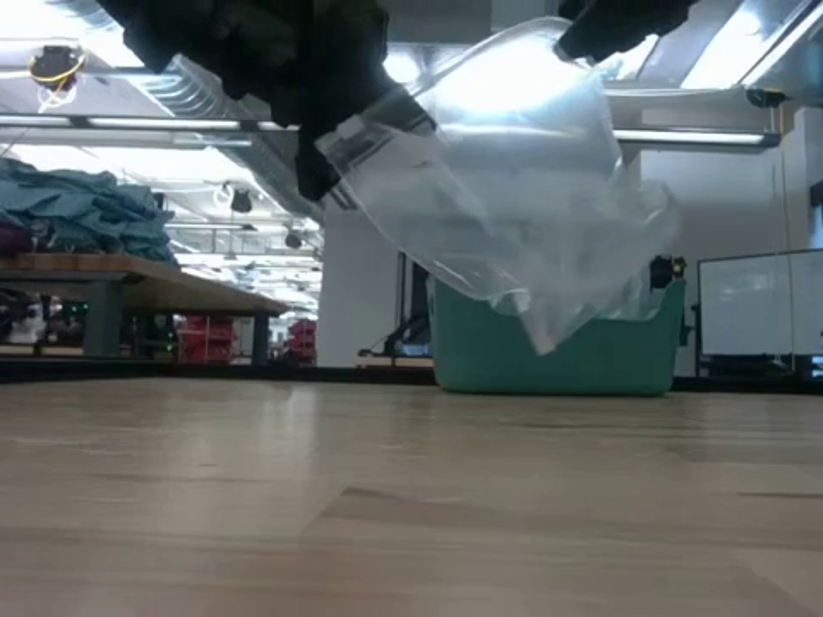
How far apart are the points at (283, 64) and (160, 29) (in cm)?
10.1
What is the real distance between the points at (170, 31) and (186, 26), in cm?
1.6
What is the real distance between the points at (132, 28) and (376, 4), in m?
0.160
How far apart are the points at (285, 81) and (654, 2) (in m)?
0.244
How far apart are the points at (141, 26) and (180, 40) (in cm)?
2.8
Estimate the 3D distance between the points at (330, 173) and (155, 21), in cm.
14.6
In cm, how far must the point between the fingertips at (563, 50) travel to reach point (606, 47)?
3.0
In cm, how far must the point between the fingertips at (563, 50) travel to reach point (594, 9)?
3.0
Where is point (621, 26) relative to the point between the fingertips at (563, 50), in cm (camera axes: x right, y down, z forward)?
3.7, -1.3, -0.5
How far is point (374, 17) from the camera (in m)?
0.390
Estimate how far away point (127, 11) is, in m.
0.389
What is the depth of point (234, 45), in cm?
34.9
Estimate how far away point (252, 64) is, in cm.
34.9
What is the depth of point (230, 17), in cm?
34.9
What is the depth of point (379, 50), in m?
0.416
